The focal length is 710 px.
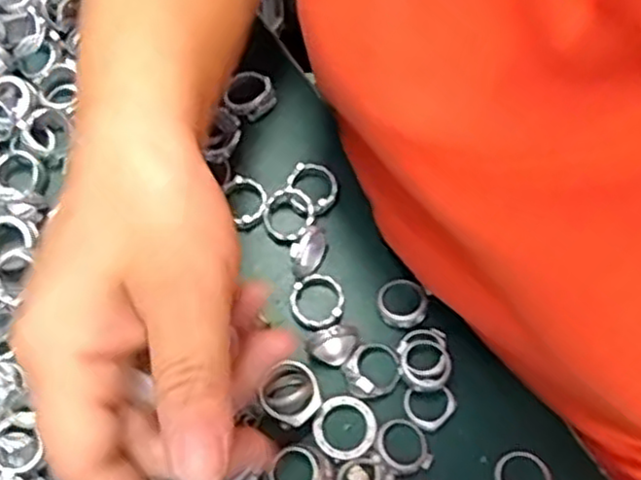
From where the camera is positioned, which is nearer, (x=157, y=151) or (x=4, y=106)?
(x=157, y=151)

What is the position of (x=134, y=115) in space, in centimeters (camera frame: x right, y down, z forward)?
(-5.6, -3.7, 21.5)

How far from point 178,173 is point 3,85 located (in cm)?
17.8

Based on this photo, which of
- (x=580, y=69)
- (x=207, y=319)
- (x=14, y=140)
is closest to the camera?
(x=580, y=69)

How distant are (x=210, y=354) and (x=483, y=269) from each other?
9.4cm

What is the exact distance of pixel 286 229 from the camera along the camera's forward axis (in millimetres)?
329

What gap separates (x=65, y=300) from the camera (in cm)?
19.1

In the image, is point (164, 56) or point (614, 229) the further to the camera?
point (164, 56)

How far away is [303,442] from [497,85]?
16.6 centimetres

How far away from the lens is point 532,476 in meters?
0.28

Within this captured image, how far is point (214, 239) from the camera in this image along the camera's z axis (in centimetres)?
20.4

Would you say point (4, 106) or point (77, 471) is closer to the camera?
point (77, 471)

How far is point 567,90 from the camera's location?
180mm

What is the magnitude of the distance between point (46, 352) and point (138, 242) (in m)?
0.04

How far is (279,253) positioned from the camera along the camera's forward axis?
321 millimetres

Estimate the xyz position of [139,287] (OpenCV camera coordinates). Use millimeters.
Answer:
(-49, 13, 195)

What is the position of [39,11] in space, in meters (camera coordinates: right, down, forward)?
(-0.136, -0.111, 0.346)

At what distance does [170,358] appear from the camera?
0.643 ft

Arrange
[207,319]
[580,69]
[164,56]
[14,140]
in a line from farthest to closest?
[14,140]
[164,56]
[207,319]
[580,69]

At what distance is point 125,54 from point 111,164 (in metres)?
0.04

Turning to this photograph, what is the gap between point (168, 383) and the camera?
0.20 metres

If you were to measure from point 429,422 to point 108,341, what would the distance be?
0.488ft

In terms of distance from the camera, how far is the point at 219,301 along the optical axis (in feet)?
0.66
